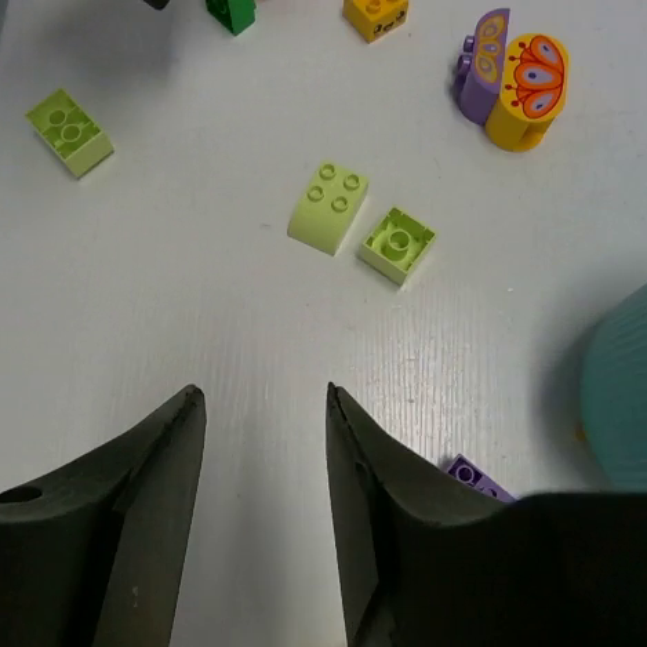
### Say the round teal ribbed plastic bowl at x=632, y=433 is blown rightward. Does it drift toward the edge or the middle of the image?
the edge

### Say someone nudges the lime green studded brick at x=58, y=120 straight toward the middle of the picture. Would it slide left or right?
right

